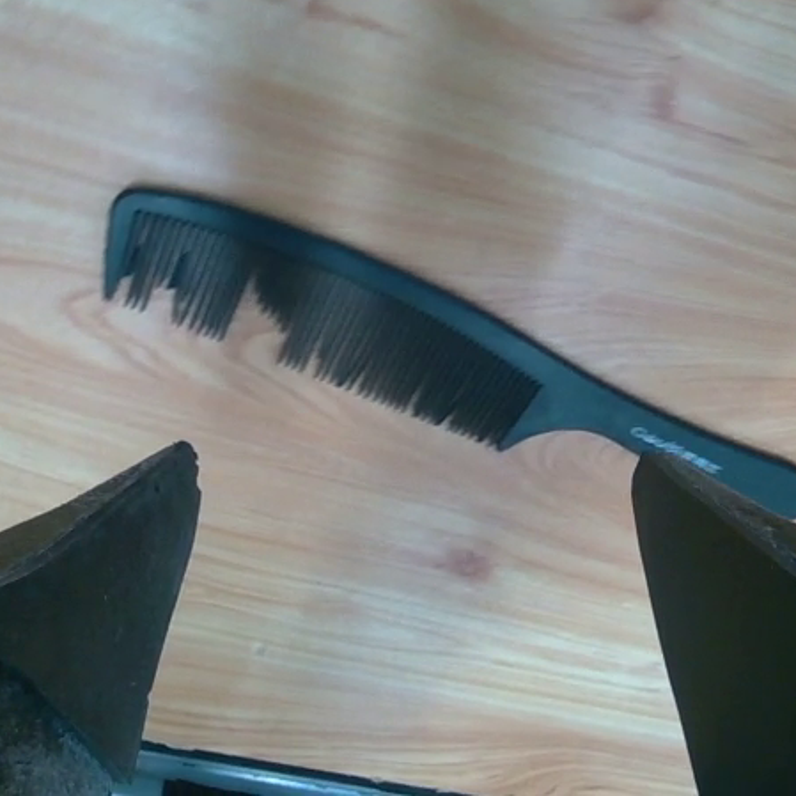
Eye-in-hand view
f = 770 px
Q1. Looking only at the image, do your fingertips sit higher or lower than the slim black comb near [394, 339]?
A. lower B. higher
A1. A. lower

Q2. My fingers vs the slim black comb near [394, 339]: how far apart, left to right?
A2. Left by 0.6 centimeters.

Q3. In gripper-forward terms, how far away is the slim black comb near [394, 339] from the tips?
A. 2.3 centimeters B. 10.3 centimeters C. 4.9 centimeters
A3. C. 4.9 centimeters

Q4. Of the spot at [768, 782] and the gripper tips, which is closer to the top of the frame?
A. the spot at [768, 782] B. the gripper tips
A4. B. the gripper tips

